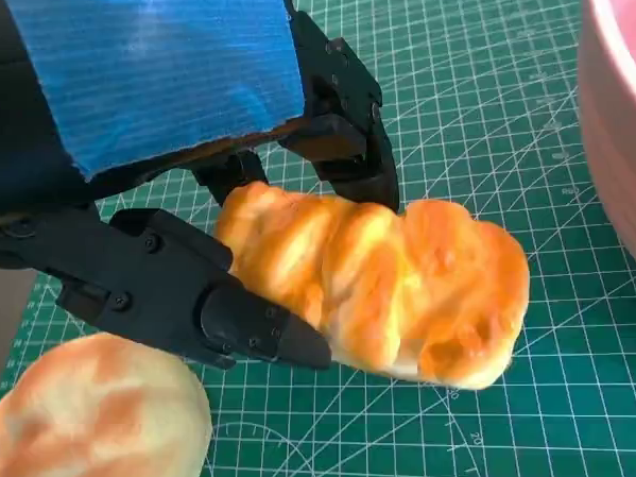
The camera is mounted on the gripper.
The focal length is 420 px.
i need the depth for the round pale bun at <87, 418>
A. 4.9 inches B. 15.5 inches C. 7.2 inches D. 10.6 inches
A
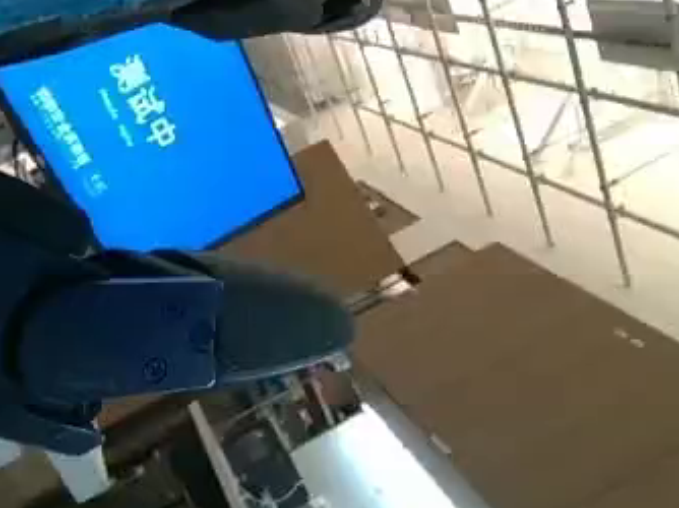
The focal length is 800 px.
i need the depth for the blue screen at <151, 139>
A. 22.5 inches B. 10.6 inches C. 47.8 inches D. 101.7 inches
C
